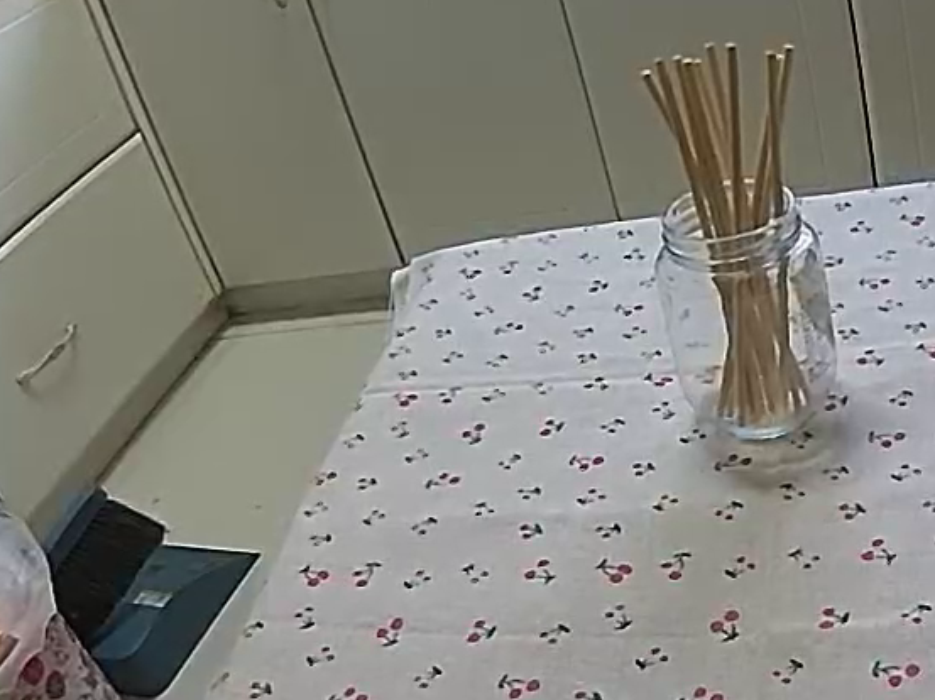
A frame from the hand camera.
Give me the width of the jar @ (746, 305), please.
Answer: To grasp the jar @ (746, 305), the gripper must open about 8 centimeters.
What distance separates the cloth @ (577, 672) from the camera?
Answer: The cloth @ (577, 672) lies at roughly 44 centimeters from the camera.
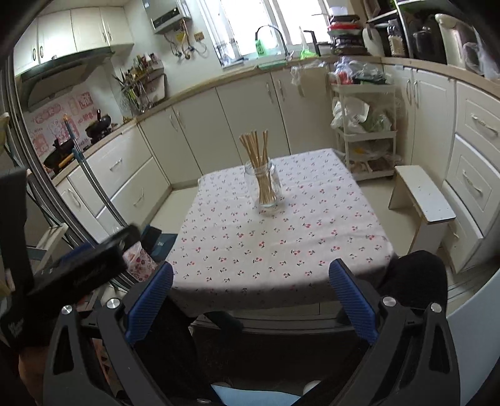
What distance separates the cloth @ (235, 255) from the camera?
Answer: The cloth @ (235, 255) lies at roughly 41 centimeters from the camera.
